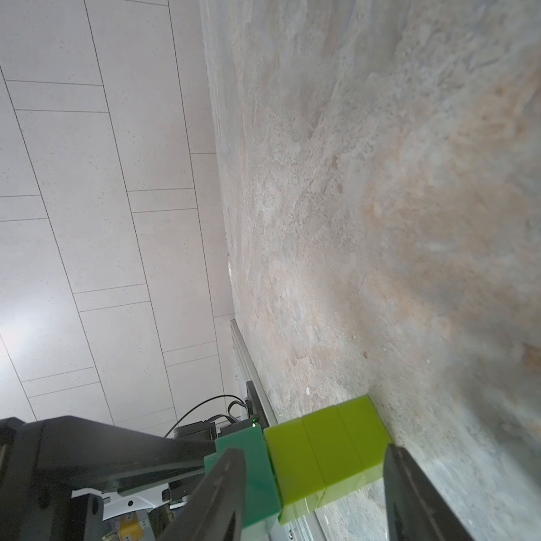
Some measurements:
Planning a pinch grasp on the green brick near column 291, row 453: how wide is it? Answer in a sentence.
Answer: The green brick near column 291, row 453 has a width of 1.9 cm.
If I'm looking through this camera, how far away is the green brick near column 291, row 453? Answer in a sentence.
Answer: The image puts the green brick near column 291, row 453 at a depth of 13.9 cm.
